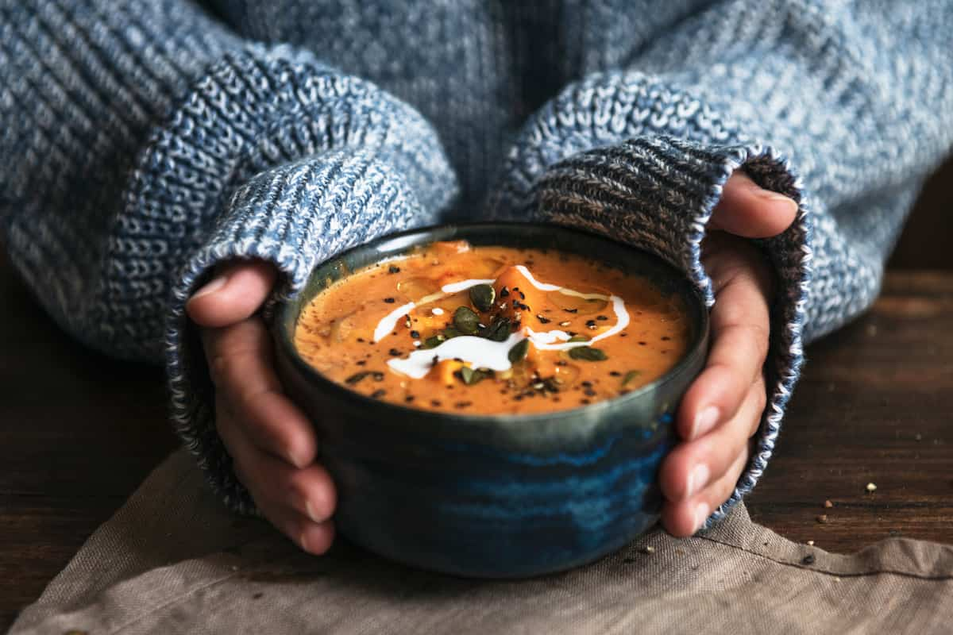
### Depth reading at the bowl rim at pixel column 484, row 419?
0.457m

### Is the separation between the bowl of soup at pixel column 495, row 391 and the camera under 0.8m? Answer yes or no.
yes

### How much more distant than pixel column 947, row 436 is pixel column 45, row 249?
0.113m

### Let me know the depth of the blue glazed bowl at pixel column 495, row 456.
0.462m

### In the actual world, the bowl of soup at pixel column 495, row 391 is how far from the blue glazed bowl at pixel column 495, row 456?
0.034m

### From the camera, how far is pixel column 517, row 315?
0.535m

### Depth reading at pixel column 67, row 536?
0.558m

